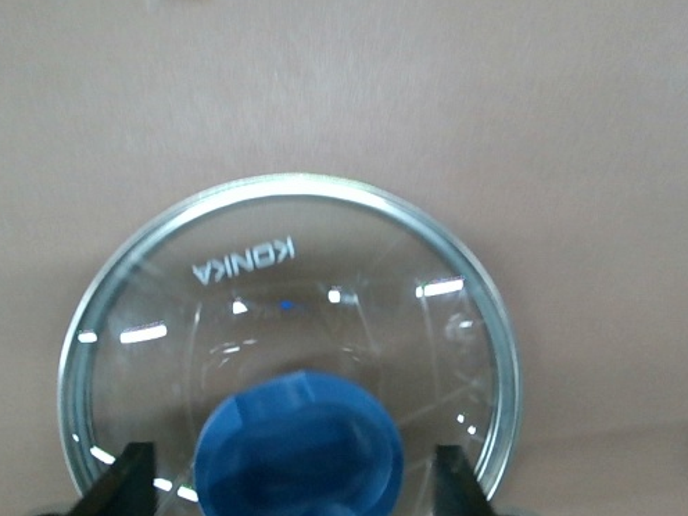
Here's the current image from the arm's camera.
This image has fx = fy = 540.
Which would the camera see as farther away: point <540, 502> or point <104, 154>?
point <540, 502>
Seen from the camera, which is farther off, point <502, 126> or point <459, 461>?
point <502, 126>
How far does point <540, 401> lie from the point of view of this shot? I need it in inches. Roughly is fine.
9 inches
